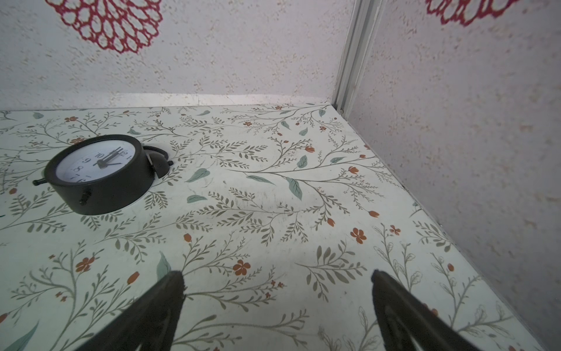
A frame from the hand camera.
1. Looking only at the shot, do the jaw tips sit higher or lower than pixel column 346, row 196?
lower
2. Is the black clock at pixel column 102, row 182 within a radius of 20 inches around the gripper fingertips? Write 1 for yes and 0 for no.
1
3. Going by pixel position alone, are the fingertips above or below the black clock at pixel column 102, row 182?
below
